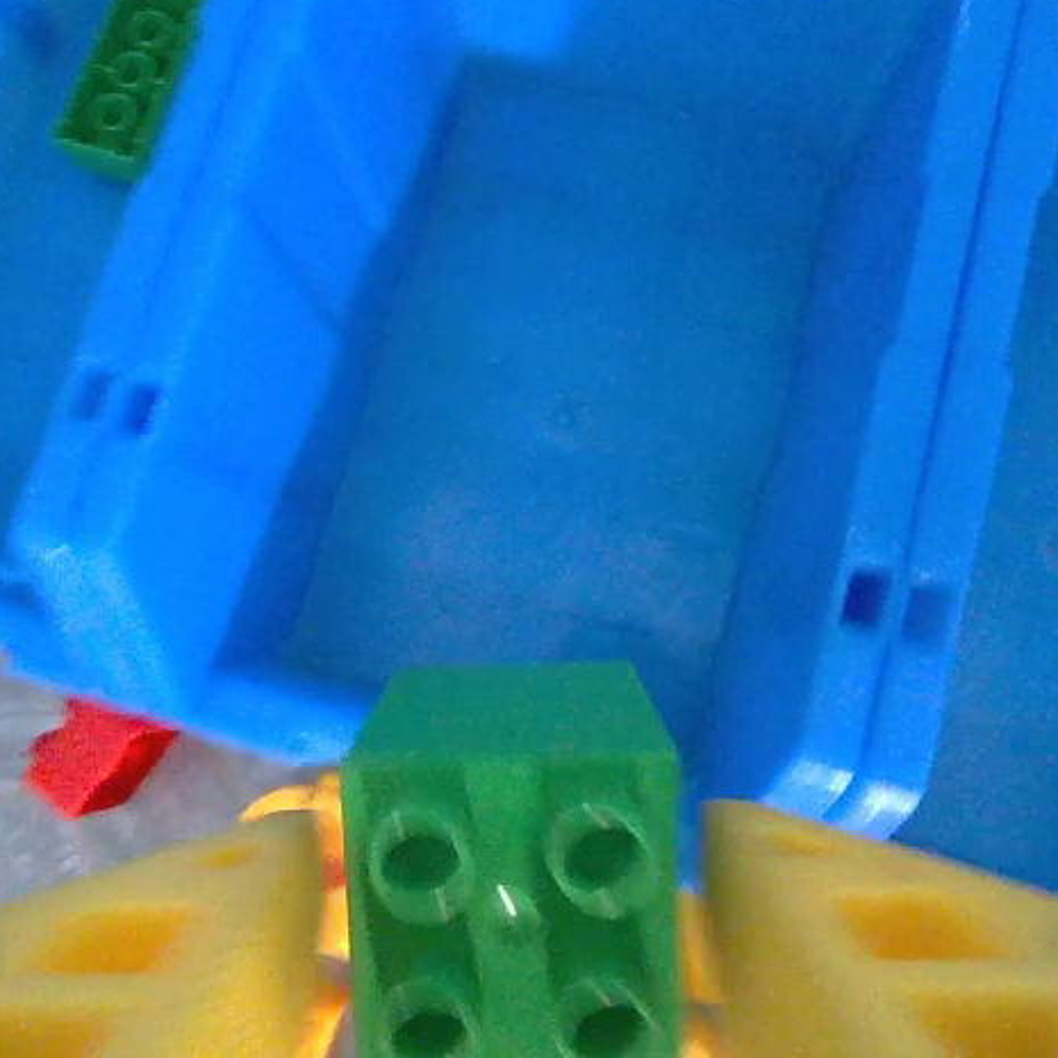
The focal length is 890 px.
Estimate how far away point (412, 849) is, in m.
0.08
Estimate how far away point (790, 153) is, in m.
0.29
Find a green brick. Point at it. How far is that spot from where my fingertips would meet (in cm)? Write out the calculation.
Where the fingertips would meet: at (513, 849), depth ≈ 9.3 cm
Green brick: at (508, 790), depth ≈ 7.7 cm
Ahead = object depth − fingertip depth = 7.7 − 9.3 = -1.6 cm
Right of the fingertips ≈ -0.1 cm
Down from the fingertips ≈ -1.1 cm
Distance = √(ahead² + right² + down²) = √((-1.6)² + (-0.1)² + (-1.1)²) = 1.9 cm
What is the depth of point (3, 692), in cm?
28.5
